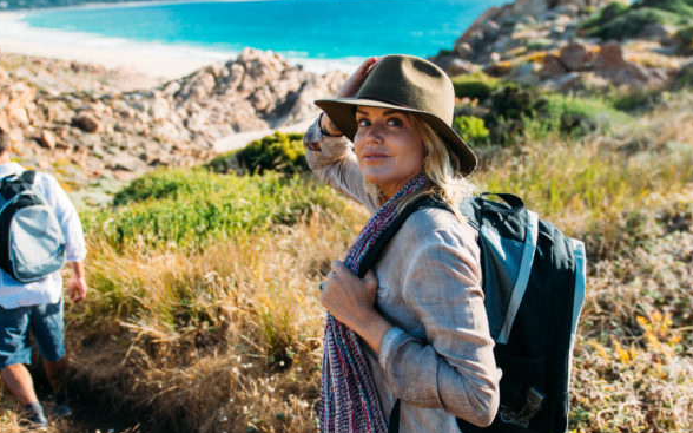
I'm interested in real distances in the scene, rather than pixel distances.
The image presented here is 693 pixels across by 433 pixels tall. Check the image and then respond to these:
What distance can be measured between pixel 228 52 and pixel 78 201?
55340 millimetres

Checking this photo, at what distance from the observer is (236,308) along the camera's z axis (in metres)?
4.54

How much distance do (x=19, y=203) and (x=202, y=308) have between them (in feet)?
5.02

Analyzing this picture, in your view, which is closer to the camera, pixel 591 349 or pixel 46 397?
pixel 591 349

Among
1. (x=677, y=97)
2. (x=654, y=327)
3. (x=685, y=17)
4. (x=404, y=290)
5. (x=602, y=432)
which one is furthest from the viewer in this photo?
(x=685, y=17)

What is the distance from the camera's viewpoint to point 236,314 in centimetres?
458

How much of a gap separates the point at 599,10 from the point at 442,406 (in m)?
49.6

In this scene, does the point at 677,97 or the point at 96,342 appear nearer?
the point at 96,342

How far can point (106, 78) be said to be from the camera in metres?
28.5

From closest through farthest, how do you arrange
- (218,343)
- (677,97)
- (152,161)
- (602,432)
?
1. (602,432)
2. (218,343)
3. (677,97)
4. (152,161)

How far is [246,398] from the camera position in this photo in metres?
3.92

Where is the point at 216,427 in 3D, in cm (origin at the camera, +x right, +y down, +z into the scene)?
(-85, 140, 394)

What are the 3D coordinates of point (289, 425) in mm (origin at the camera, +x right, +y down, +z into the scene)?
(-340, 1278, 3617)

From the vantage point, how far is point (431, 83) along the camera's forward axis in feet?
5.75

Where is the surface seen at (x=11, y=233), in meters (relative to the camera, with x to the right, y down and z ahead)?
(-2.02, 0.10, 3.74)

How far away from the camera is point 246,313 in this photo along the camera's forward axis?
177 inches

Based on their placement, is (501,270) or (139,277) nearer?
(501,270)

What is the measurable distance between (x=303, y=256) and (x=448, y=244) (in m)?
4.04

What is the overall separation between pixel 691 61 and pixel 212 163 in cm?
1747

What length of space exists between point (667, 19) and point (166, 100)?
29899mm

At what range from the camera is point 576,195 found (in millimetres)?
5961

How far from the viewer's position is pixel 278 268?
16.5 feet

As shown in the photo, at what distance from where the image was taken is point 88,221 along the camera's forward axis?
7.37 m
